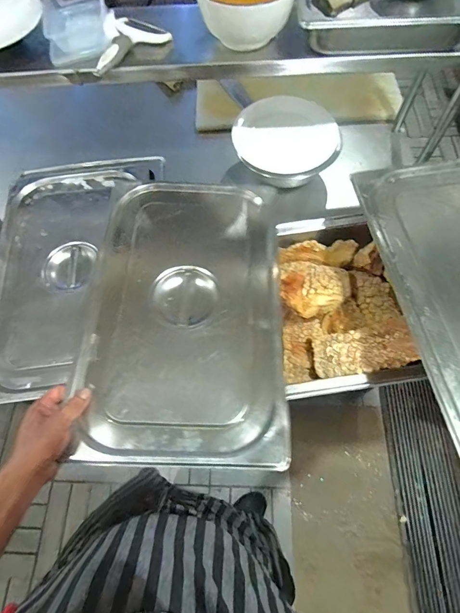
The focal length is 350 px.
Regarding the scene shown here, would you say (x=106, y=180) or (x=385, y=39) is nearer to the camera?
(x=385, y=39)

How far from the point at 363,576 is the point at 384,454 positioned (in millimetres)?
396

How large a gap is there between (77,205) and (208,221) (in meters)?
0.335

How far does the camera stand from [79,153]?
1.206 metres

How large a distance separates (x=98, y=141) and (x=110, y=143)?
1.58 inches

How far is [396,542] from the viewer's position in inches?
45.87

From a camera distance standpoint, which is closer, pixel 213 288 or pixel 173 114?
pixel 213 288

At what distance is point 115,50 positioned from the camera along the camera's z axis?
63.8 centimetres

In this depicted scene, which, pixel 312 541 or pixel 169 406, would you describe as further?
pixel 312 541

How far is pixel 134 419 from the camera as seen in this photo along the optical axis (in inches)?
19.97

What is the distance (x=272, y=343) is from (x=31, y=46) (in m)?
0.703

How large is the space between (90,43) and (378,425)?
1455 millimetres

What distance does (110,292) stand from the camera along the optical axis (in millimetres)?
605

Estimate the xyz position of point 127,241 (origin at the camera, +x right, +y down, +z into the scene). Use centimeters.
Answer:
(-19.2, -12.2, 65.4)

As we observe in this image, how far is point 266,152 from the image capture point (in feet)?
2.851

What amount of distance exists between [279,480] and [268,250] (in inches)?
41.29

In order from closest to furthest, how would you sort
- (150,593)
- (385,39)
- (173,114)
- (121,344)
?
(150,593)
(121,344)
(385,39)
(173,114)

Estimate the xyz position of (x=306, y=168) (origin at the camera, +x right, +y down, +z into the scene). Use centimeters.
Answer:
(18.4, -33.3, 84.2)

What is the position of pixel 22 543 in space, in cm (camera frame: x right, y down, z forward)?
(-73.5, 84.3, 123.7)

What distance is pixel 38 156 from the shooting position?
1186 mm

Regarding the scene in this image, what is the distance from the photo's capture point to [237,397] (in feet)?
1.718

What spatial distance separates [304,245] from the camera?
2.435 ft

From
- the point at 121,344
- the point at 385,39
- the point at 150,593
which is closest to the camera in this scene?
the point at 150,593
